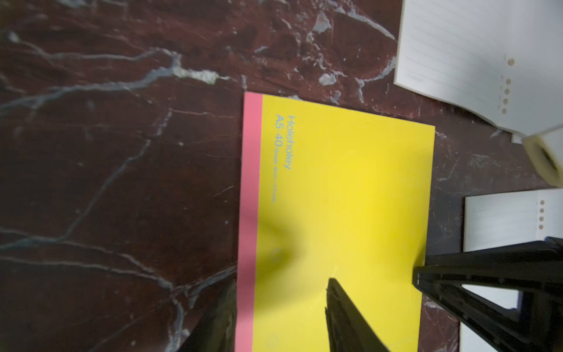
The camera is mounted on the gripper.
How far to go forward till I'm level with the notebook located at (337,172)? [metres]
0.05 m
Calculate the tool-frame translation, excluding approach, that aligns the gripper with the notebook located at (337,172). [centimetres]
right: 4 cm and up: 3 cm
